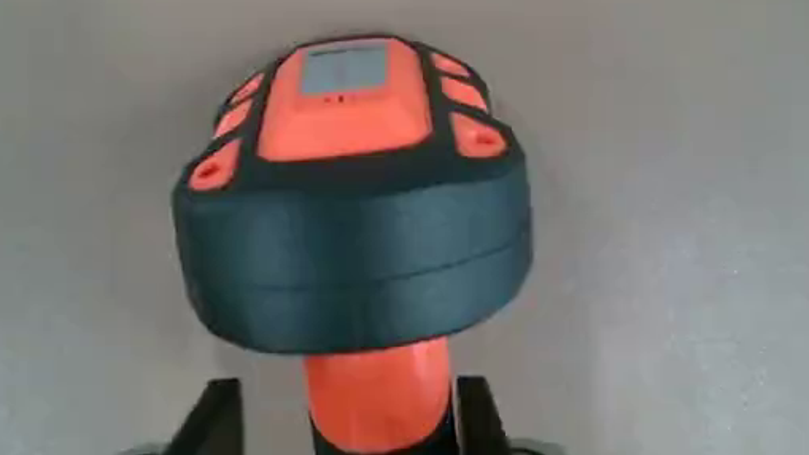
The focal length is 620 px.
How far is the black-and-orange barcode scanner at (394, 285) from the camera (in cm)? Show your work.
Physical size ~ 5.1 cm
Edge pixels: (275, 352), (530, 211)
Size in the image = sqrt((530 - 275)**2 + (352 - 211)**2) = 291 px
Distance = focal length * physical size / size in the image = 620 * 5.1 / 291 = 10.9 cm
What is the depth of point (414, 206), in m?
0.099
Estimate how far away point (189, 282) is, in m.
0.111
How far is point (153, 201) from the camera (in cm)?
18.4
